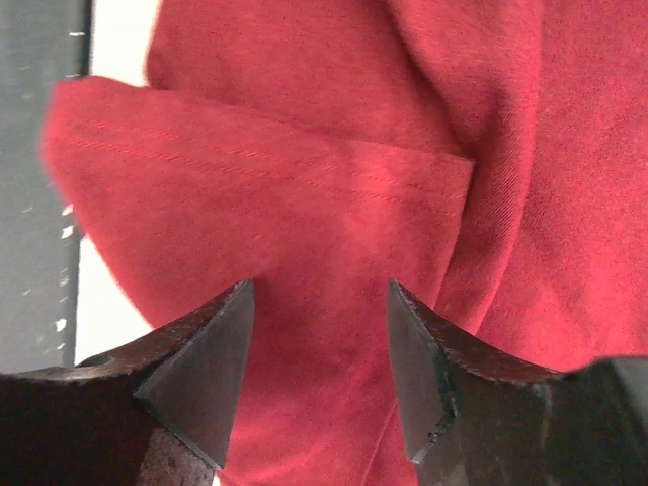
Q1. whether point (295,382) is farther from the viewer than the shirt at (304,152)
[a] Yes
[b] No
A1. a

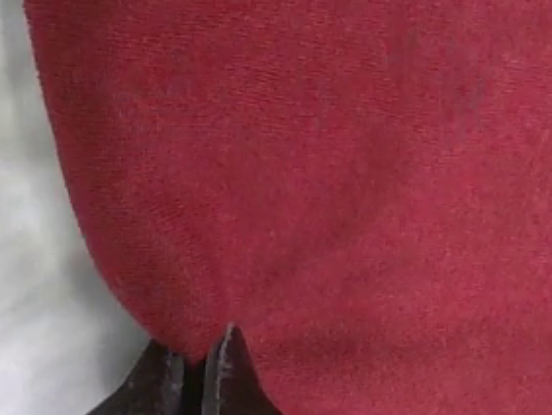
Q2. whether point (134,410) is farther from the viewer than point (184,46)
[a] No
[b] Yes
A2. a

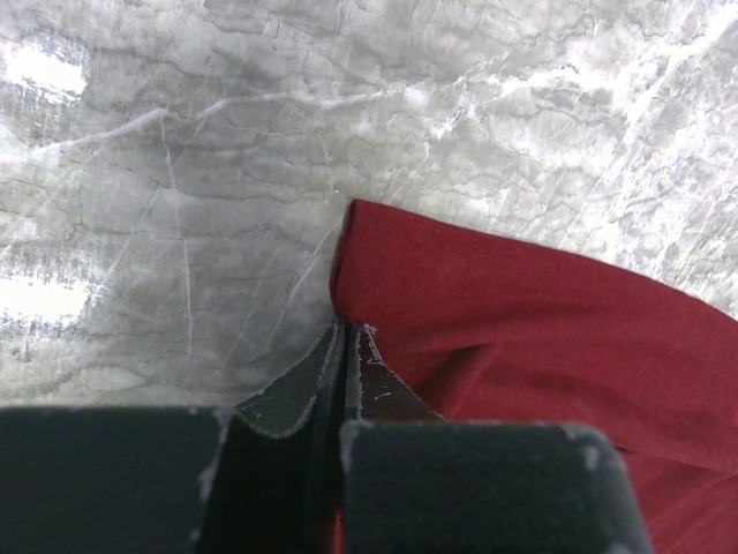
Q3. whether point (407,234) is farther from the viewer than the t-shirt at (520,323)
[a] No
[b] Yes
A3. a

